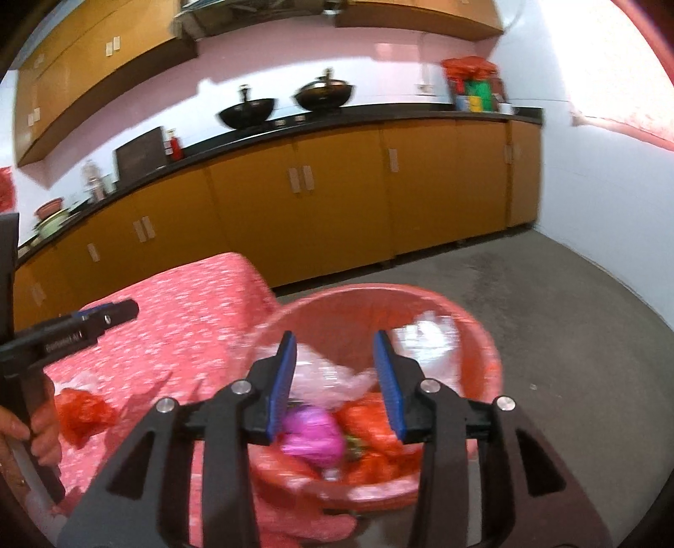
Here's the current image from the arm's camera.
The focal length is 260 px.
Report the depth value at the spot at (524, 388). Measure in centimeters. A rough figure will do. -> Roughly 60 cm.
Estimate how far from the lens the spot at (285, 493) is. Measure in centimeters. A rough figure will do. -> Close to 15 cm.
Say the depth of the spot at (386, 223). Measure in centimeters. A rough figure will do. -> Looks like 119 cm.
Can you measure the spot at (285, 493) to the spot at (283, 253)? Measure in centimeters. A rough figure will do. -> I get 107 cm.
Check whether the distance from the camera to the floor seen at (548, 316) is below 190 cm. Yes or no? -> Yes
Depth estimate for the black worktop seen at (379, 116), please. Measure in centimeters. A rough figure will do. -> About 94 cm.
